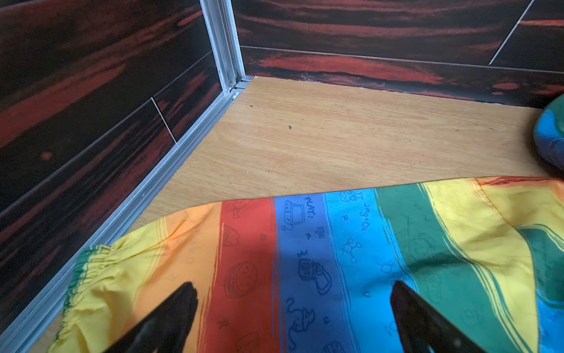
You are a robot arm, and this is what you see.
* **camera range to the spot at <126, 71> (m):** 0.245
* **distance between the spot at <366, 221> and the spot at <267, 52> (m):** 0.350
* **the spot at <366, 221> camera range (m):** 0.196
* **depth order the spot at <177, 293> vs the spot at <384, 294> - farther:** spot at <384, 294>
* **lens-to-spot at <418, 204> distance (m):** 0.205
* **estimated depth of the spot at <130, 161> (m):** 0.269
